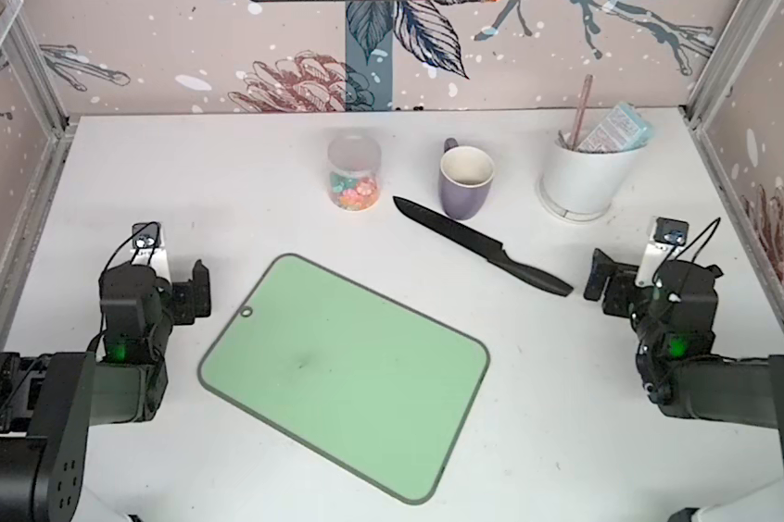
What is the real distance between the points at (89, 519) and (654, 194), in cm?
94.4
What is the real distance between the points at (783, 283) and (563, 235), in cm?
34.5
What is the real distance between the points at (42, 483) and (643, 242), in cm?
90.9
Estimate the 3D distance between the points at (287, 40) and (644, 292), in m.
0.69
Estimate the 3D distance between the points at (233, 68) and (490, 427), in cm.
73.2
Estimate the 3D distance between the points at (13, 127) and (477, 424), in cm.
88.1
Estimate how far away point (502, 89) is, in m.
1.24
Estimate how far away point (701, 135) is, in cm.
126.3
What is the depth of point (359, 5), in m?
1.13
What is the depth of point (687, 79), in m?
1.23
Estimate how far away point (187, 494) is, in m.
0.83
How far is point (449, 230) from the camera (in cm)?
106.4
